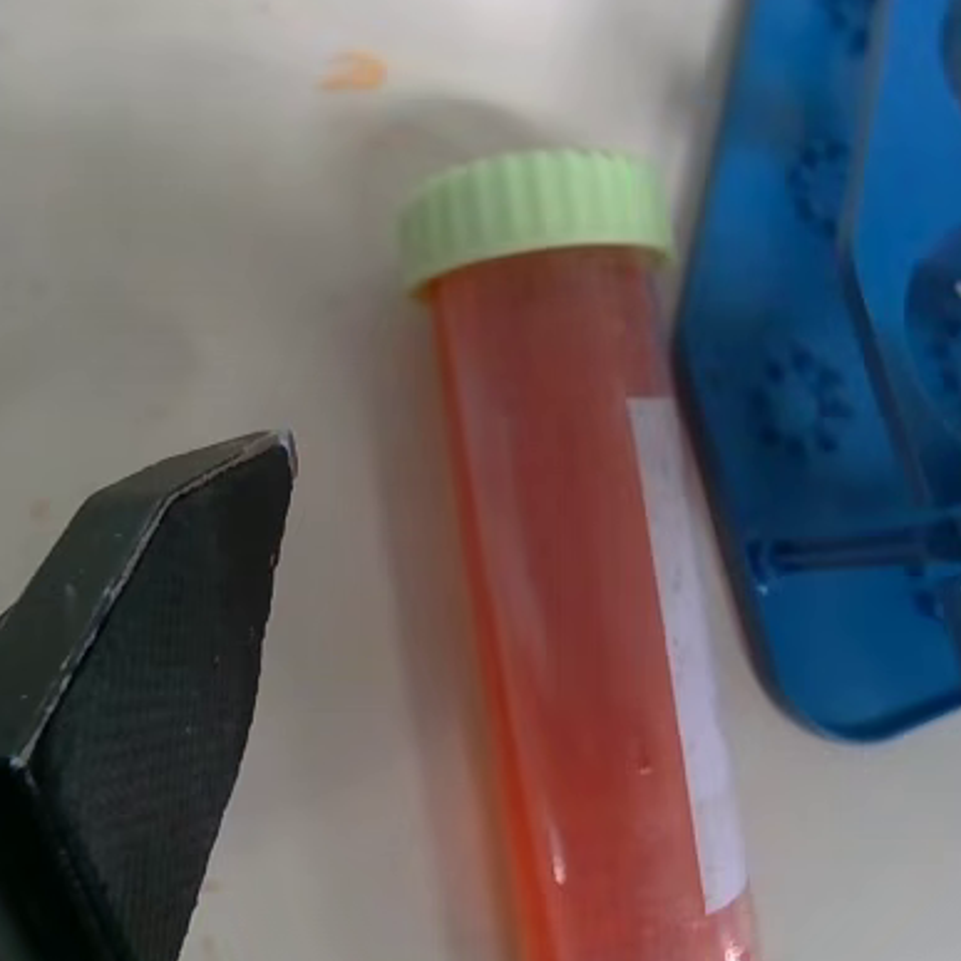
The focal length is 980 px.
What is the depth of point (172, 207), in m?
0.128
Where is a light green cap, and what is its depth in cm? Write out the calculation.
Pixel: (505, 204)
Edge pixels: (400, 231), (661, 197)
Span in the image = sqrt((661 - 400)**2 + (231 - 197)**2) = 263 px
Real span ~ 3.5 cm
Distance from the camera = focal length * real span / span in the image = 980 * 3.5 / 263 = 13.0 cm
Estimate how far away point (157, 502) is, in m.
0.072
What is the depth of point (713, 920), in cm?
11.4
